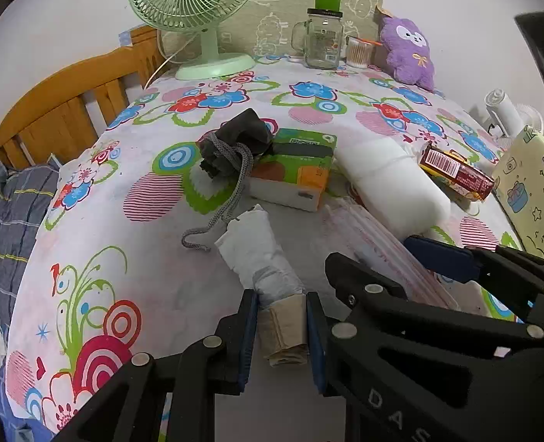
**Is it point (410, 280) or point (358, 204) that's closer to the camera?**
point (410, 280)

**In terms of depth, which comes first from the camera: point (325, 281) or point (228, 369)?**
point (228, 369)

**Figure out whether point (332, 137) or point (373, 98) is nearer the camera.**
point (332, 137)

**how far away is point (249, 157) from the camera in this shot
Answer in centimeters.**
16.5 cm

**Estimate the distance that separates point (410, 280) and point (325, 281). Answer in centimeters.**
5.1 cm

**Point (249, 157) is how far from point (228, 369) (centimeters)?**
13.6 cm

